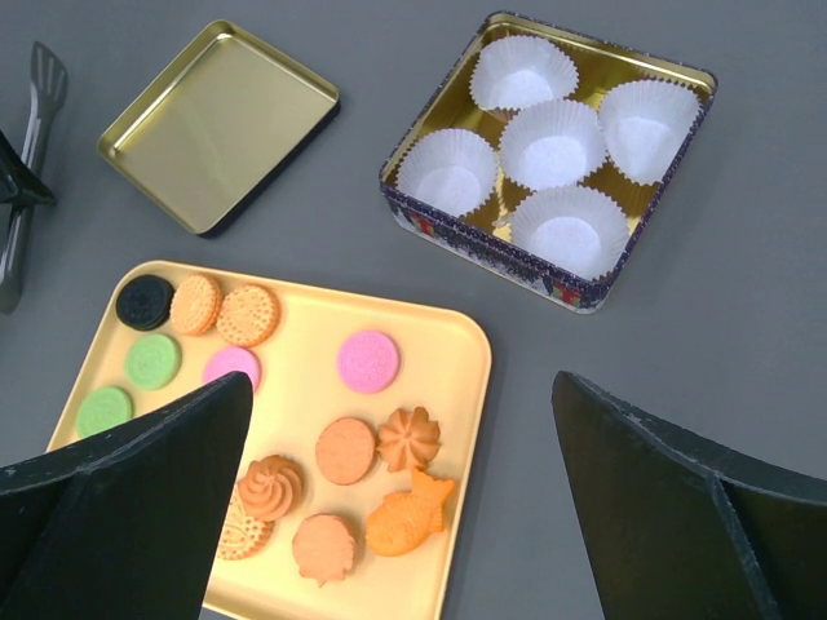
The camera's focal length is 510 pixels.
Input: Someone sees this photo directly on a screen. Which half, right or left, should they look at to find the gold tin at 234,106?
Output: left
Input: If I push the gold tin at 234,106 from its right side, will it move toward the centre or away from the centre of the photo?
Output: away from the centre
